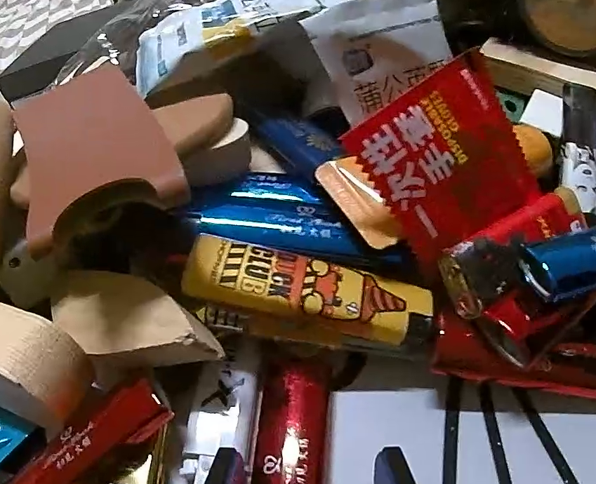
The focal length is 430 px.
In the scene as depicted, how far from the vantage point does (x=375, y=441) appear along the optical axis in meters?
0.108

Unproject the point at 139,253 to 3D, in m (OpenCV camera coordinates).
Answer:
(-0.047, 0.002, 0.122)

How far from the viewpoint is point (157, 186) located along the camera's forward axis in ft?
0.292

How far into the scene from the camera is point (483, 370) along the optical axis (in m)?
0.104

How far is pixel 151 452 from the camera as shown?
101mm

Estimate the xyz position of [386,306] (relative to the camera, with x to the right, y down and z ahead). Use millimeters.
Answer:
(23, 16, 110)

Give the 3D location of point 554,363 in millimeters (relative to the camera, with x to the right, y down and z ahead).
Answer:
(71, 30, 101)

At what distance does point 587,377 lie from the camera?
9.9cm

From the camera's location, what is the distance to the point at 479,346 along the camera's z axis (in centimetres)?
10.5

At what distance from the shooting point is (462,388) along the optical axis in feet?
0.375

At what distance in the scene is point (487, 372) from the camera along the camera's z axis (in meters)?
0.104

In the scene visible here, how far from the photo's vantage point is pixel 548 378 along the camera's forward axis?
0.100m
